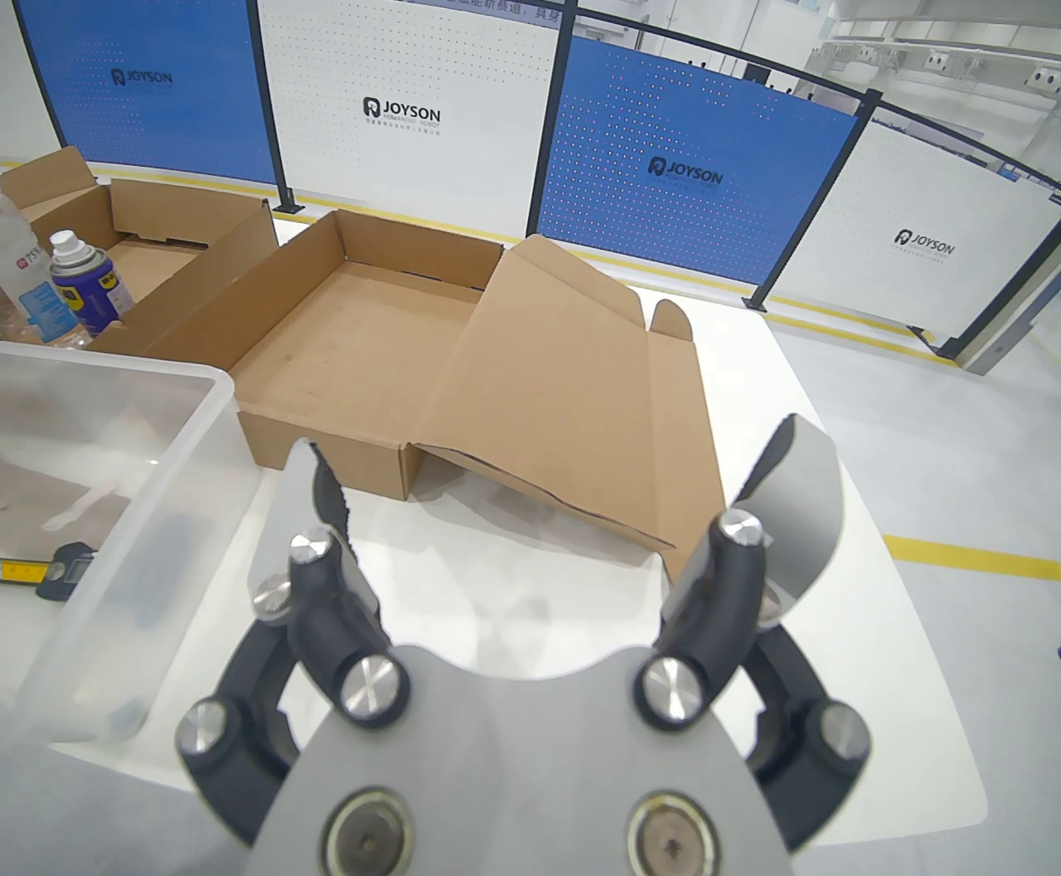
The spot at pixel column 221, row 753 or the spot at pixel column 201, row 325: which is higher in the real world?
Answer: the spot at pixel column 221, row 753
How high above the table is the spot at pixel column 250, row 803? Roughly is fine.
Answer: 19 centimetres
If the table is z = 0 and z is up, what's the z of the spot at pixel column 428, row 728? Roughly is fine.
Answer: 21 centimetres
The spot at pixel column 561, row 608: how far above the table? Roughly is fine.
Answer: 0 centimetres
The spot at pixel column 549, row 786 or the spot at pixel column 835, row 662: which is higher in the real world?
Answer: the spot at pixel column 549, row 786
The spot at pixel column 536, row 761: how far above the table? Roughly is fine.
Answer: 21 centimetres
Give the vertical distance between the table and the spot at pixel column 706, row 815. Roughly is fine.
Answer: 22 centimetres
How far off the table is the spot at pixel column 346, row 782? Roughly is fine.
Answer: 21 centimetres
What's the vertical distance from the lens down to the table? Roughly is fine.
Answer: 28 centimetres
